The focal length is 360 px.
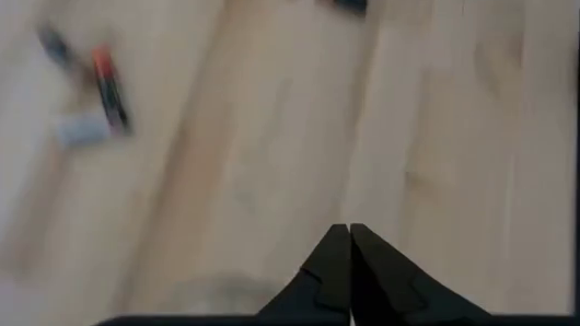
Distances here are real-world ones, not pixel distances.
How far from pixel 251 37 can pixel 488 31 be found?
0.733ft

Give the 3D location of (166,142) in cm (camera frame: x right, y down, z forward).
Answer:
(-9.4, -1.5, 28.0)

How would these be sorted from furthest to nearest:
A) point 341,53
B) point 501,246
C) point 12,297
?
point 341,53 > point 501,246 > point 12,297

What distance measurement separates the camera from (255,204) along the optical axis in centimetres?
27.0

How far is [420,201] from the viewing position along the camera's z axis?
27.8 centimetres

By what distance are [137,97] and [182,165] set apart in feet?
0.220

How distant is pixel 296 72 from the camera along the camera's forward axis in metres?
0.304

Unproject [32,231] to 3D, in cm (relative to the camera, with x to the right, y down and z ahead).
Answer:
(-18.0, 4.8, 25.6)

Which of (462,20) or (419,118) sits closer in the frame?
(419,118)

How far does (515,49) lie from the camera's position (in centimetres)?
32.5

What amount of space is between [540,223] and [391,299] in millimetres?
290

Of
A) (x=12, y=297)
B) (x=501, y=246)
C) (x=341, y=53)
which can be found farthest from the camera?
(x=341, y=53)

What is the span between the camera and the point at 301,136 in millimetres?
288

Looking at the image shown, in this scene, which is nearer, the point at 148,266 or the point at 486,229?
the point at 148,266

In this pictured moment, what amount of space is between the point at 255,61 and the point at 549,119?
10.56 inches

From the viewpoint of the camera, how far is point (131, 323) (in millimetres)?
35

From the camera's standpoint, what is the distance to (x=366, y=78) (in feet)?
1.006

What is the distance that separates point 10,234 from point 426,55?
14.00 inches

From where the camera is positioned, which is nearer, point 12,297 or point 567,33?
point 12,297

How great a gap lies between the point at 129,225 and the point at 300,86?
6.70 inches

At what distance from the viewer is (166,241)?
0.850 feet

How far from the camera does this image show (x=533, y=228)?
277 millimetres

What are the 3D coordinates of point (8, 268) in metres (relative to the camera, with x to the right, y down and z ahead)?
(-0.191, 0.072, 0.248)
